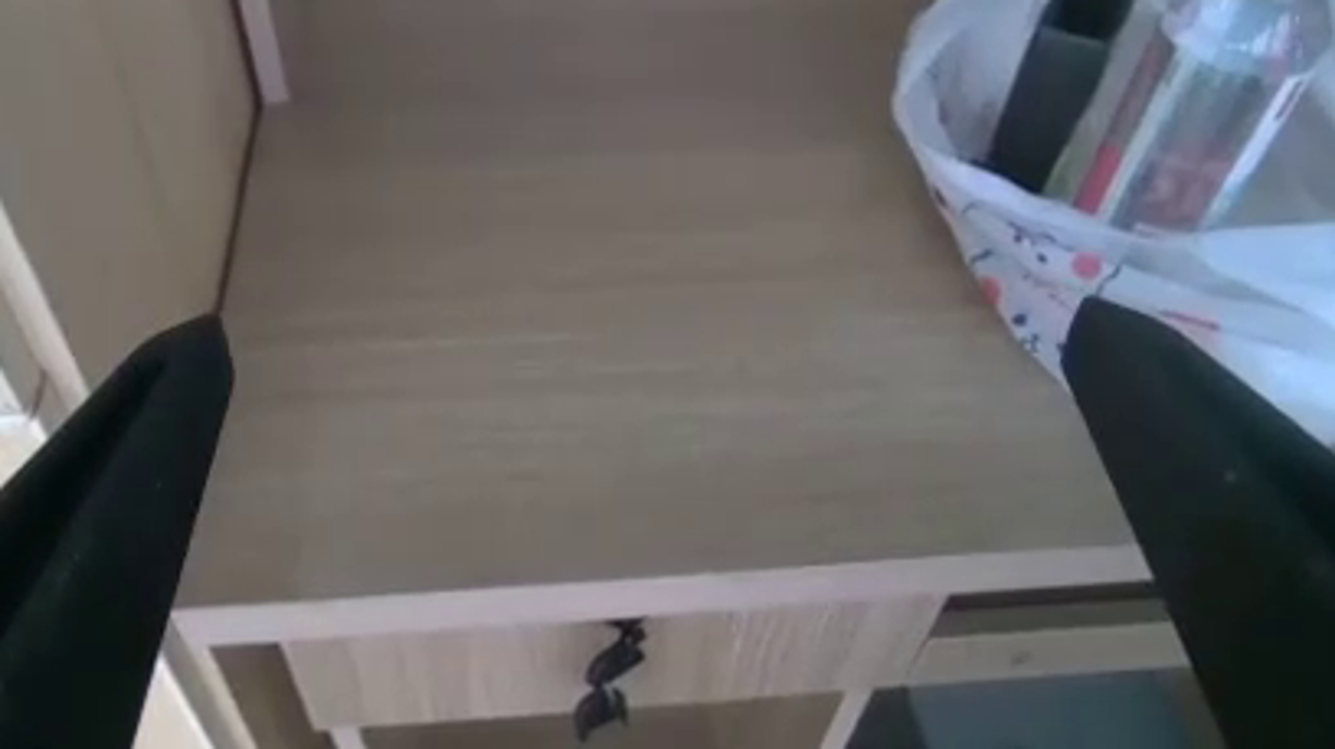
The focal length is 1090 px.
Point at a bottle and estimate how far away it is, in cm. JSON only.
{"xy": [1209, 73], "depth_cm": 40.1}
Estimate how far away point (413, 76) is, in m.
0.63
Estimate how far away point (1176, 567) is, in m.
0.11
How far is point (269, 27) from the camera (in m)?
0.59
